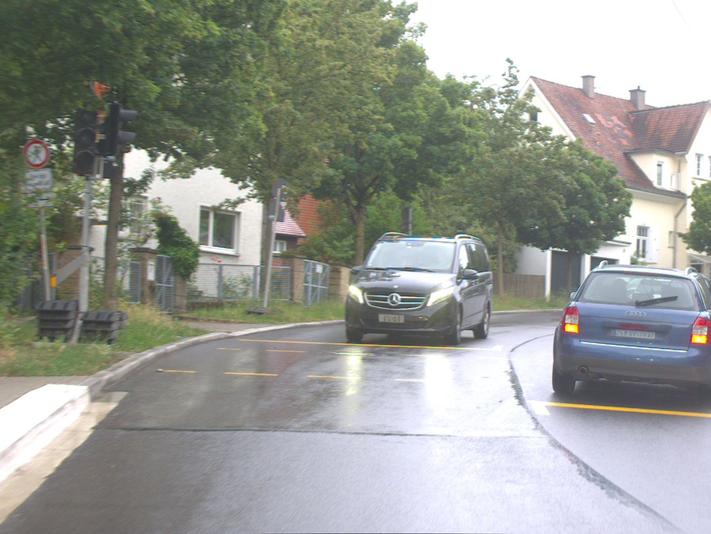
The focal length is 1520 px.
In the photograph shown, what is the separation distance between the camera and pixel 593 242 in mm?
53176

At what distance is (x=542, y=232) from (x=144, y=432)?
43.9 meters

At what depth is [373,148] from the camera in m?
39.2

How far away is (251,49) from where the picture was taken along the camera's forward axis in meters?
23.8

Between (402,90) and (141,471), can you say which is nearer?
(141,471)

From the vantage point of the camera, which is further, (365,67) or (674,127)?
(674,127)

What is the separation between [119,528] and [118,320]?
37.1ft

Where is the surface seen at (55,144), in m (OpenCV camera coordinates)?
(-4.34, -1.76, 22.09)

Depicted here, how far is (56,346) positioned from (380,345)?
7.50m

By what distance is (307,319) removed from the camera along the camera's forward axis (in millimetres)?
31213

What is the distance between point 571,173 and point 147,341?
102 feet

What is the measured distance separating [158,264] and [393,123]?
6965mm

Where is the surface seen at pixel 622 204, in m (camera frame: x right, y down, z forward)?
(9.57, -2.24, 54.48)

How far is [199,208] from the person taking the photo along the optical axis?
42307mm

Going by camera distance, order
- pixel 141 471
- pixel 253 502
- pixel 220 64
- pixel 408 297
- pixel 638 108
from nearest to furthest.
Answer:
pixel 253 502, pixel 141 471, pixel 220 64, pixel 408 297, pixel 638 108

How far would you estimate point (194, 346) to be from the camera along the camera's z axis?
69.5 ft

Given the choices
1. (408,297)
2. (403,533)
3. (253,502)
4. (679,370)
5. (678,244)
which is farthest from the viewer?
(678,244)

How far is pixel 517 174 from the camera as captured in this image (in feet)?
160

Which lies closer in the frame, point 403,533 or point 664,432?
point 403,533

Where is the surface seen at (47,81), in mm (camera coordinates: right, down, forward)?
(-3297, -1975, 16328)

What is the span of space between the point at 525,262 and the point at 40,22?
47359 millimetres

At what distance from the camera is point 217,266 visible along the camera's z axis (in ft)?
141

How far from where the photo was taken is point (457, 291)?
82.0 feet
